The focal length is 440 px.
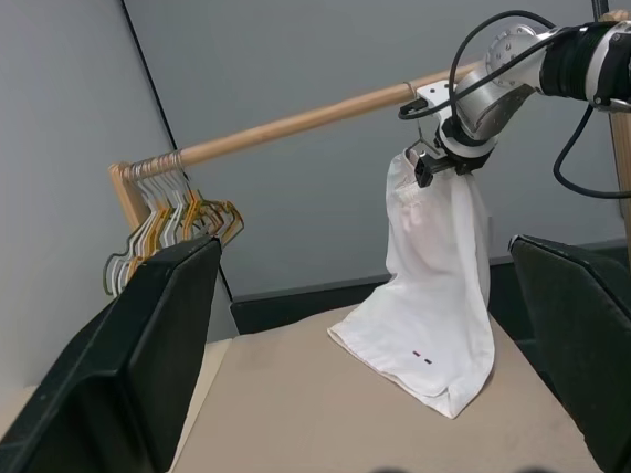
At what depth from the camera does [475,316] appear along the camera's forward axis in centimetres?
51.1

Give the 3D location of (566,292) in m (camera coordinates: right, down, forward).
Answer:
(0.048, 0.011, 0.081)

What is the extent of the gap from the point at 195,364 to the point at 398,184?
568mm

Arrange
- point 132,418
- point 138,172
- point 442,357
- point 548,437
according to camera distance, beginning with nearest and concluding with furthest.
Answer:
point 132,418 < point 548,437 < point 442,357 < point 138,172

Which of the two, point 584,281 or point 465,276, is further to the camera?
point 465,276

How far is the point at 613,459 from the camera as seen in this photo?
0.222 ft

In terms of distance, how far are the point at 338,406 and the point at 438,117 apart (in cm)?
34.3

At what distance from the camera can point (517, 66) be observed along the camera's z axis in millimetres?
398

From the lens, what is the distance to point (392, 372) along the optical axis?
0.493 metres

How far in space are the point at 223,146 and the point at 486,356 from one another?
47.3 cm

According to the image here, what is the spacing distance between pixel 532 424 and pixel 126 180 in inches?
24.88

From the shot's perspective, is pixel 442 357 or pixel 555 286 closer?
pixel 555 286

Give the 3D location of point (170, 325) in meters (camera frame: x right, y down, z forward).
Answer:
(-0.024, 0.015, 0.071)

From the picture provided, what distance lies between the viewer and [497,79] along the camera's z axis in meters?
0.419

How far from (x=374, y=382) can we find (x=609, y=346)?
0.452 meters

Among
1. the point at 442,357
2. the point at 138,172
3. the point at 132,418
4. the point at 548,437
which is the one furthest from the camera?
the point at 138,172

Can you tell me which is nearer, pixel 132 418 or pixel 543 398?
pixel 132 418

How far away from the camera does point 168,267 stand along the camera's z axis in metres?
0.077

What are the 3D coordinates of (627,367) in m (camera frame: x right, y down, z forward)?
(0.047, 0.020, 0.064)

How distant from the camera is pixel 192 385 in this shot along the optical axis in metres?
0.084

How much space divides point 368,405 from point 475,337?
0.476 ft

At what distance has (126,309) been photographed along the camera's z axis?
0.069 meters

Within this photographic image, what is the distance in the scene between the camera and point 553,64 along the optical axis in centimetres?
36.4
